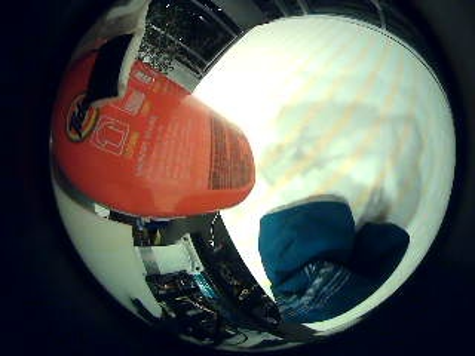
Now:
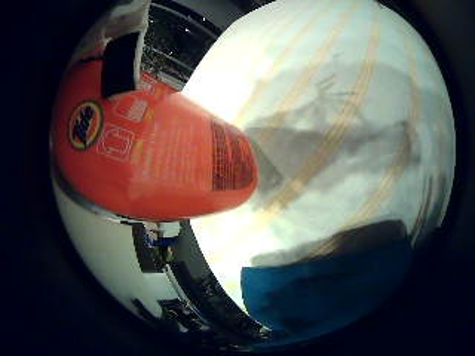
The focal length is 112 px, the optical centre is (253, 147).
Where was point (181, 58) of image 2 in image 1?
[193, 46]
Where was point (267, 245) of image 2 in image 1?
[275, 203]
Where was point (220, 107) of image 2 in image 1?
[249, 121]
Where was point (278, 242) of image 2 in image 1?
[281, 201]
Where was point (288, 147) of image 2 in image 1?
[291, 156]
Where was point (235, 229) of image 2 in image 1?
[256, 196]
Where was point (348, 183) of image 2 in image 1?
[314, 175]
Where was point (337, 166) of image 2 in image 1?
[310, 168]
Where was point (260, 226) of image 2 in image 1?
[272, 193]
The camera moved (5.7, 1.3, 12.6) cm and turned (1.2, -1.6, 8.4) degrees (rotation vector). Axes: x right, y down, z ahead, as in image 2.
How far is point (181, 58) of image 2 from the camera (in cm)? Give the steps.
In image 1: (193, 46)
Lens distortion: too large to triangulate
Depth ≈ 208.0 cm
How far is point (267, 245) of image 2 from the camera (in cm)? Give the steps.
In image 1: (275, 203)
Lens distortion: too large to triangulate
Depth ≈ 9.5 cm
